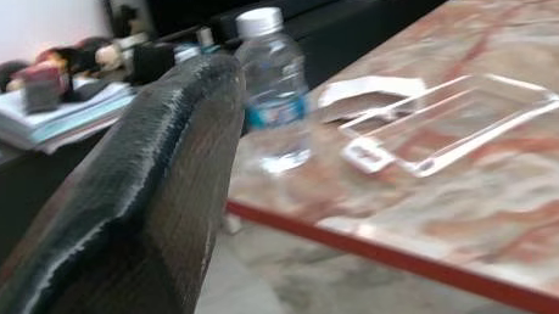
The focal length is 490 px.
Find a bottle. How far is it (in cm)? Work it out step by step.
Location: (272, 94)
Opposite edges: (262, 7), (286, 169)
Size in pixels = sqrt((286 - 262)**2 + (169 - 7)**2) = 164 px
Real size ~ 13.4 cm
Distance = focal length * real size / size in pixels = 490 * 13.4 / 164 = 40.0 cm
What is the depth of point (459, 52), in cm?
63.1
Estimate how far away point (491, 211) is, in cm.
32.7
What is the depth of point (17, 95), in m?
1.052
